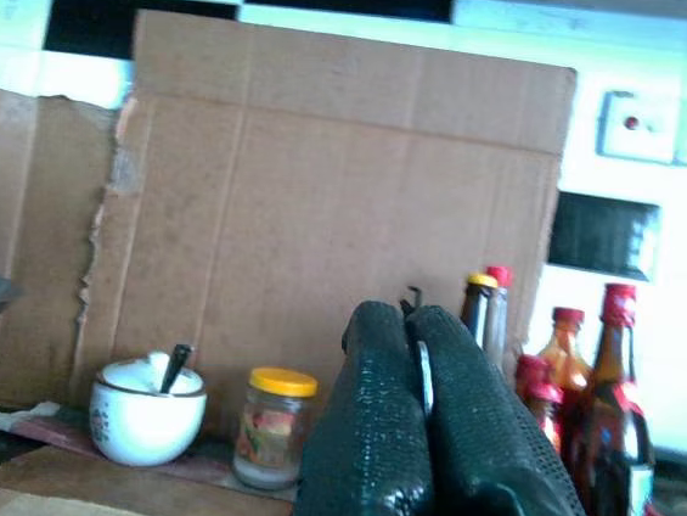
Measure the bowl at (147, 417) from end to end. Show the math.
Real span ≈ 11.3 cm
Edge pixels: (147, 357), (147, 465)
Span in pixels = 465 - 357 = 108 px
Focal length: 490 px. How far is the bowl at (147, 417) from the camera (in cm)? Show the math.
Distance from the camera = focal length · real span / span in pixels = 490 · 11.3 / 108 = 51.3 cm
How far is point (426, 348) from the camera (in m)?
0.075
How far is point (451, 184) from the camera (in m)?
0.578
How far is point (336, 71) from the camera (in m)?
0.599
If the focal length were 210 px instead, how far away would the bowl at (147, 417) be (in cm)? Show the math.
Distance from the camera = focal length · real span / span in pixels = 210 · 11.3 / 108 = 22.0 cm
